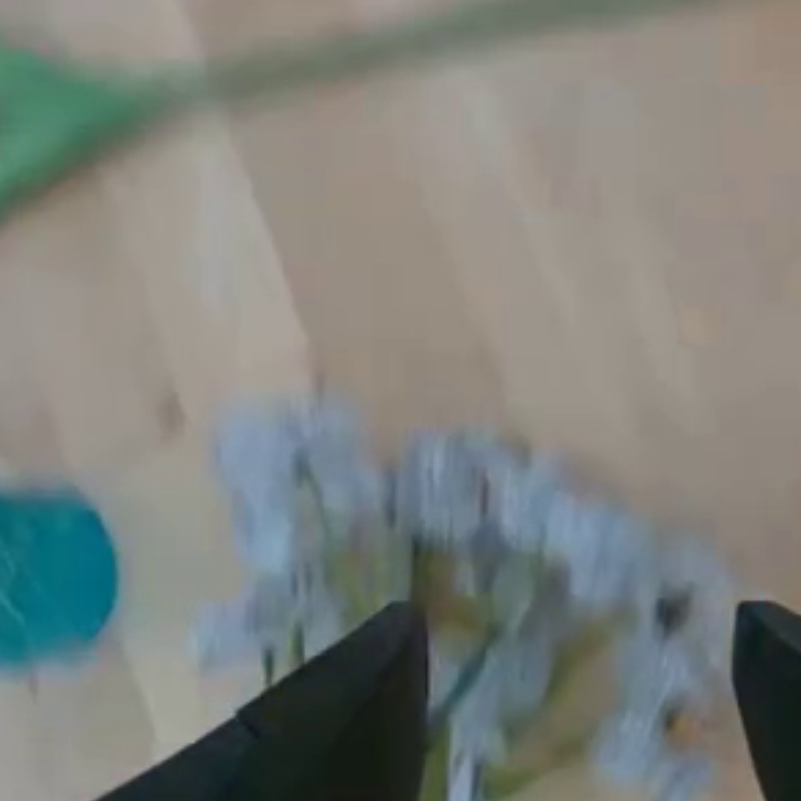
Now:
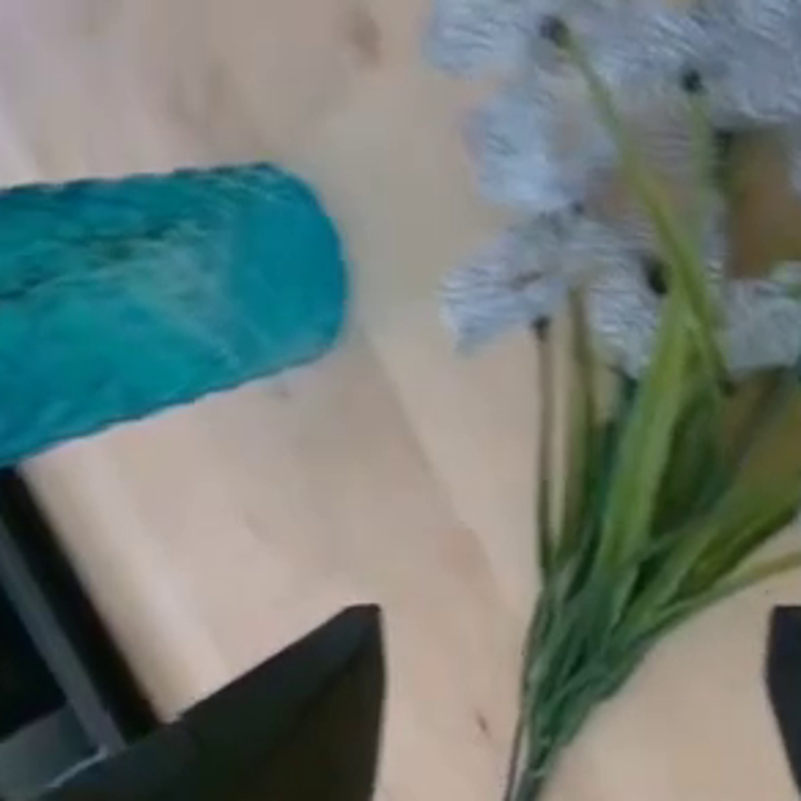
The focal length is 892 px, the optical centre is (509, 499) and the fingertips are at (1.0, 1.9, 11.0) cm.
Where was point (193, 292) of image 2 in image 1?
out of view
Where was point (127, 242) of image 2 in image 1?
out of view
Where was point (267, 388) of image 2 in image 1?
[16, 676]
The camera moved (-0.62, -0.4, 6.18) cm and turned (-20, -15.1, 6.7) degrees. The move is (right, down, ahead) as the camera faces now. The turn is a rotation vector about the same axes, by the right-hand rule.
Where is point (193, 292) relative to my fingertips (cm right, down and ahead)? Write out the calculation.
Match in image 1: out of view, so can't triangulate
Estimated depth ≈ 19.4 cm
Right of the camera = (x - centre x) · depth / focal length = (193 - 509) · 19.4 / 892 = -6.9 cm
Down from the camera = (y - centre y) · depth / focal length = (292 - 499) · 19.4 / 892 = -4.5 cm
Offset = (right, down, depth) - fingertips = (-6.9, -4.5, 19.4) - (1.0, 1.9, 11.0) = (-7.9, -6.4, 8.4) cm
Between the fingers? no
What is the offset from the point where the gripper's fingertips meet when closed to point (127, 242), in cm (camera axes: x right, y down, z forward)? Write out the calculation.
Match in image 1: out of view, so can't triangulate
Estimated depth ≈ 18.5 cm
Right of the camera = (x - centre x) · depth / focal length = (127 - 509) · 18.5 / 892 = -7.9 cm
Down from the camera = (y - centre y) · depth / focal length = (242 - 499) · 18.5 / 892 = -5.3 cm
Offset = (right, down, depth) - fingertips = (-7.9, -5.3, 18.5) - (1.0, 1.9, 11.0) = (-8.9, -7.2, 7.5) cm
Between the fingers? no
